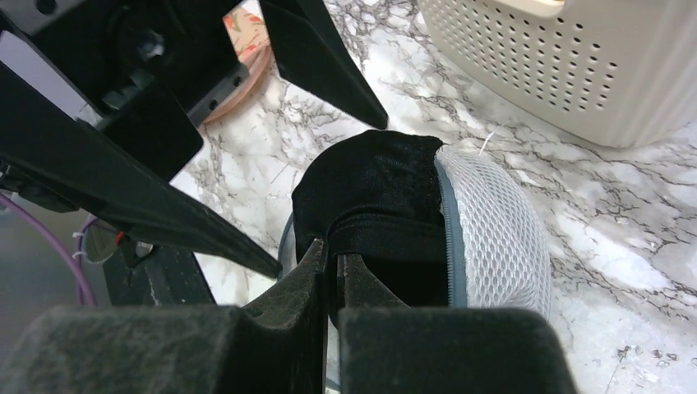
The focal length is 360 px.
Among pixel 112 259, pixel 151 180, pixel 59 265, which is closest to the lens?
pixel 151 180

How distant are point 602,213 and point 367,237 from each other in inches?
8.50

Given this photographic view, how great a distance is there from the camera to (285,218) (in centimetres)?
37.0

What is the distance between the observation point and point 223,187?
0.42 meters

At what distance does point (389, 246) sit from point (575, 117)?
20.4 centimetres

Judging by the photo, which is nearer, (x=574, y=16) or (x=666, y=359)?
(x=574, y=16)

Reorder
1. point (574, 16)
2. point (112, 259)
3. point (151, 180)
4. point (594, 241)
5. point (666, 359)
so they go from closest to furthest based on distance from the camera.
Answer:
point (151, 180) → point (574, 16) → point (666, 359) → point (594, 241) → point (112, 259)

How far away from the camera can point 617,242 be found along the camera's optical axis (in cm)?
24.5

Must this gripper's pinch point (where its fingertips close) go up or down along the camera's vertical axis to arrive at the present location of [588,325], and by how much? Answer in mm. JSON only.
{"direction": "down", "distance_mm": 66}

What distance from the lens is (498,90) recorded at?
305 millimetres

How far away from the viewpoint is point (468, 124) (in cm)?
32.2

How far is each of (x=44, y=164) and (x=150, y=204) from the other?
0.03 metres

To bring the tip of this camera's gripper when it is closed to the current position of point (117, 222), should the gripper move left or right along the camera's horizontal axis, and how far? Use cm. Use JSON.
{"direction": "left", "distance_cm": 9.0}

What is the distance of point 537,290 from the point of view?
152 mm

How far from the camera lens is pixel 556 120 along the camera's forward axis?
27.3 cm

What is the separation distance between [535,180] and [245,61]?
34.2 centimetres

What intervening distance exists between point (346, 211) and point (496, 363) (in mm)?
106

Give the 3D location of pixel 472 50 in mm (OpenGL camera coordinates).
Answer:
(97, 120, -284)

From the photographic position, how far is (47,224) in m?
0.54

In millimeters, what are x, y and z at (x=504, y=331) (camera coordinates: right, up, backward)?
(14, -12, -33)

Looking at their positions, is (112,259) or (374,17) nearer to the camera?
(374,17)

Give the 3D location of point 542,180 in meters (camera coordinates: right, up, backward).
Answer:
(0.151, 0.015, -0.280)

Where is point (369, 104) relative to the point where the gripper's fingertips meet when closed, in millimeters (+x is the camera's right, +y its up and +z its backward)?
(16, 67, -32)

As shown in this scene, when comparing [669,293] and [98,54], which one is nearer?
[98,54]

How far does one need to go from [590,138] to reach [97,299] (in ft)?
1.83

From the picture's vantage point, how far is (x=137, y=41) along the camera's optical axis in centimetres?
14.5

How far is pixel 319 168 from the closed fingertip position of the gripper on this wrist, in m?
0.03
